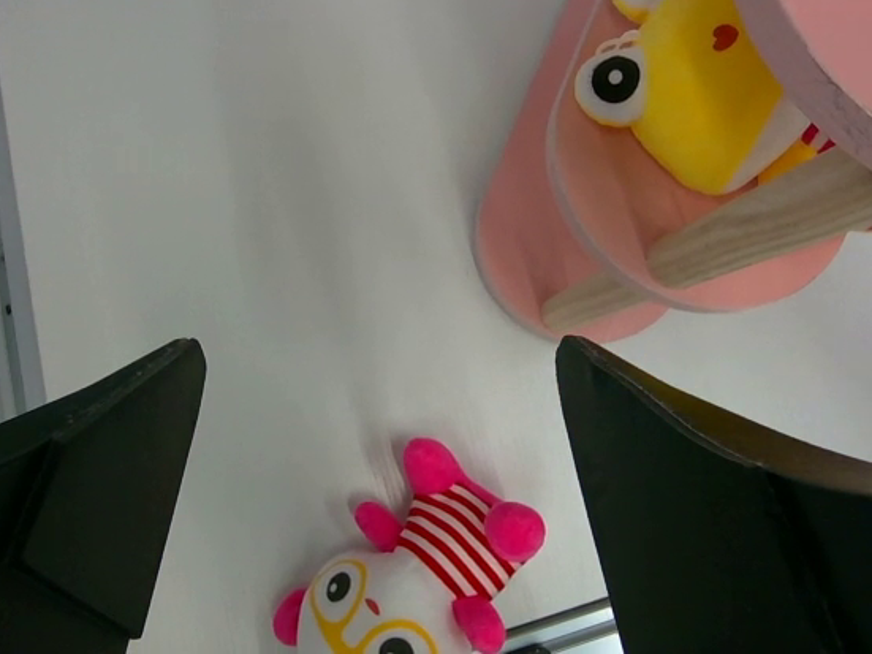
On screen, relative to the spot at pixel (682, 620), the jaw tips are higher.
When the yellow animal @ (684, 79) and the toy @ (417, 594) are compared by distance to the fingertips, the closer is the yellow animal.
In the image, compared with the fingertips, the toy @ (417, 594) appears lower.
